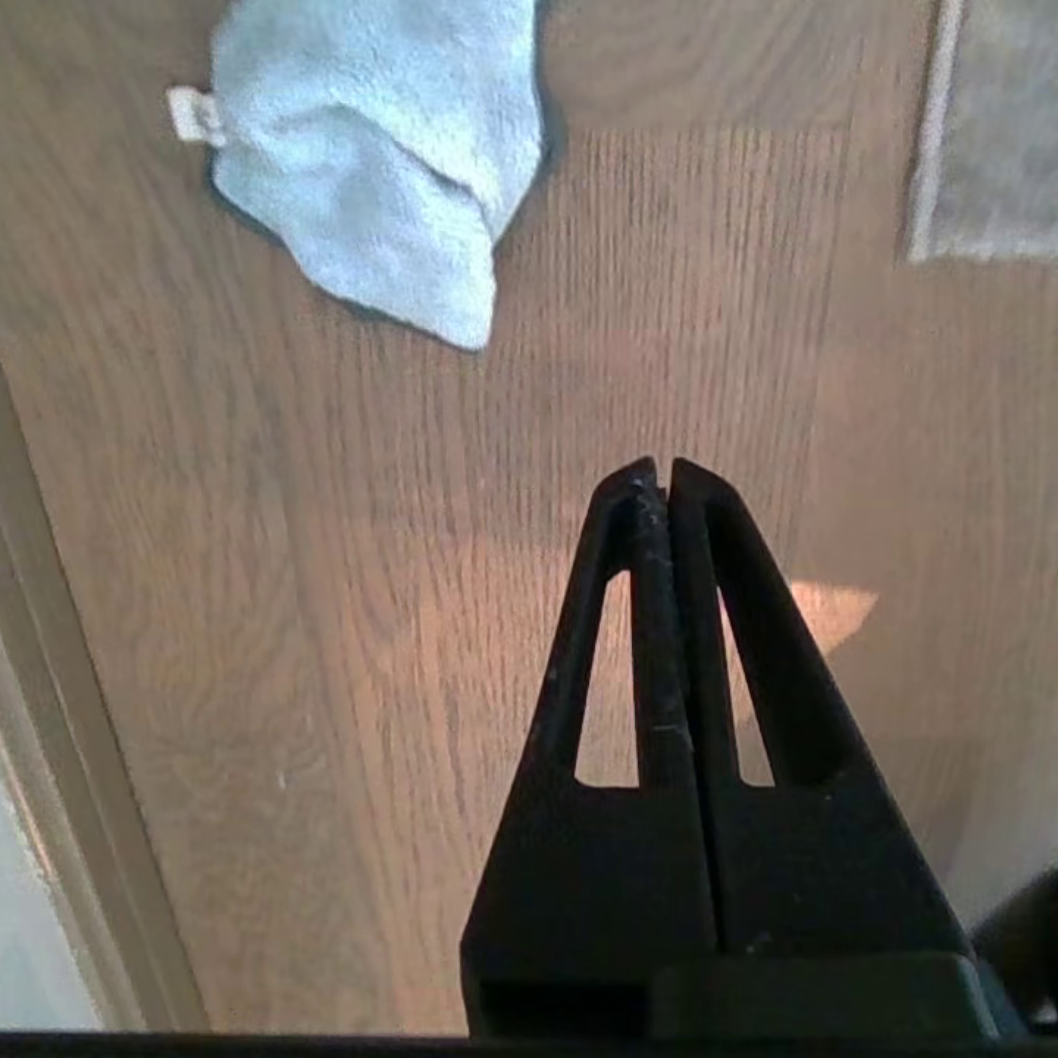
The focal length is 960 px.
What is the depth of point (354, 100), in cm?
31.3
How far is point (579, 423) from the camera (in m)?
0.45
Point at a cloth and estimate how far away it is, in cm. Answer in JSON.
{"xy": [382, 156], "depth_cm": 32.8}
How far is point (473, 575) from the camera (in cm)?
49.2
